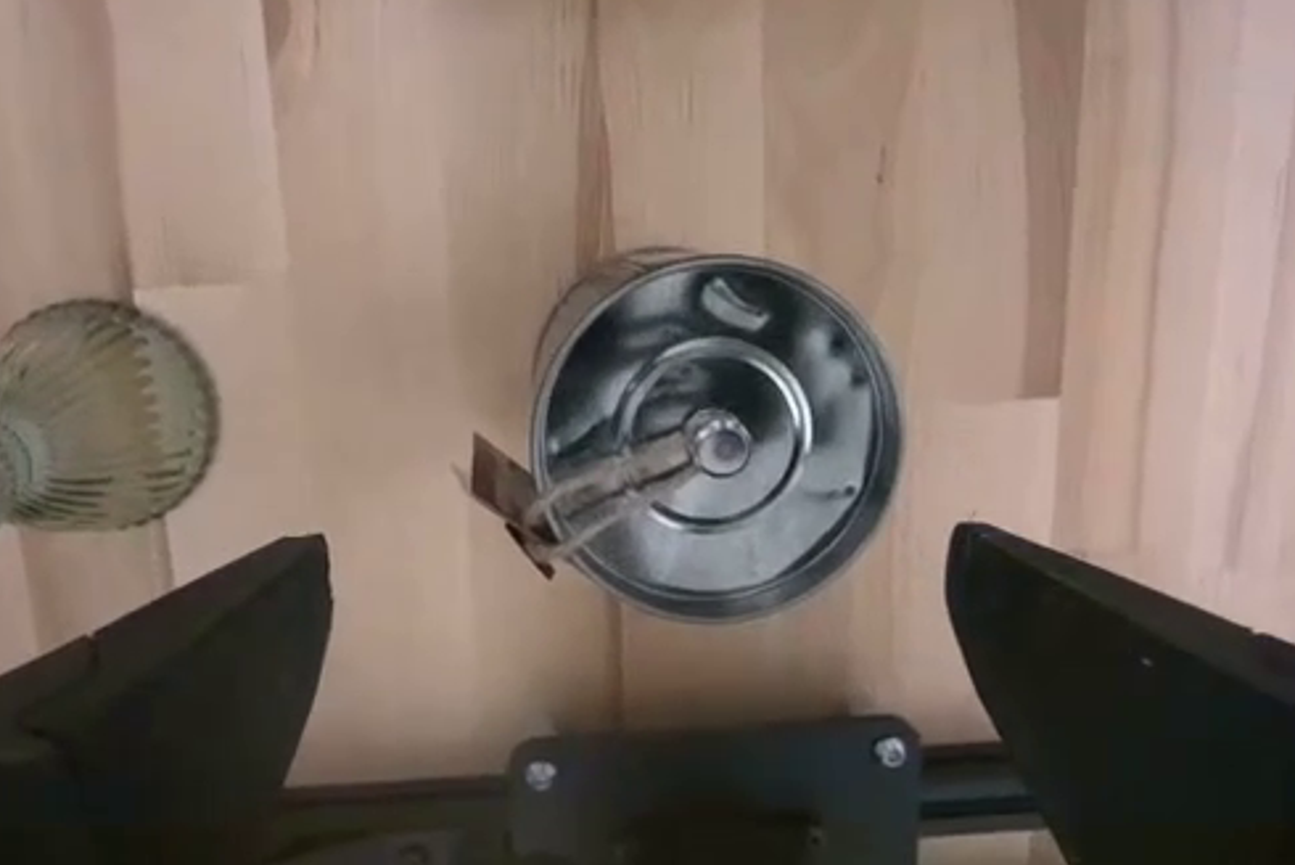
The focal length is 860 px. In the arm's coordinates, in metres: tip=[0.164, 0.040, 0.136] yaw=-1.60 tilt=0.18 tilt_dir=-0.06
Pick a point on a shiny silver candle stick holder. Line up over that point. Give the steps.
Shiny silver candle stick holder: pixel (714, 437)
Spot straight below the gripper: (618, 455)
Offset right in the image ≈ 0.019 m
Offset up in the image ≈ 0.004 m
Image right, in the arm's axes = (cos(yaw), sin(yaw)) = (cos(-1.60), sin(-1.60)) = (-0.029, -1.000)
Image up, in the arm's axes = (-sin(yaw), cos(yaw)) = (1.000, -0.029)
Move = offset right * image right + offset up * image up = 0.019 * (-0.029, -1.000) + 0.004 * (1.000, -0.029) = (0.003, -0.019) m
Goal = tip + move = (0.164, 0.040) + (0.003, -0.019) = (0.167, 0.021) m
Length of the move = sqrt(0.003^2 + (-0.019)^2) = 0.019 m
Lined up before moving (within 0.02 m)? 0.019 < 0.02, so yes
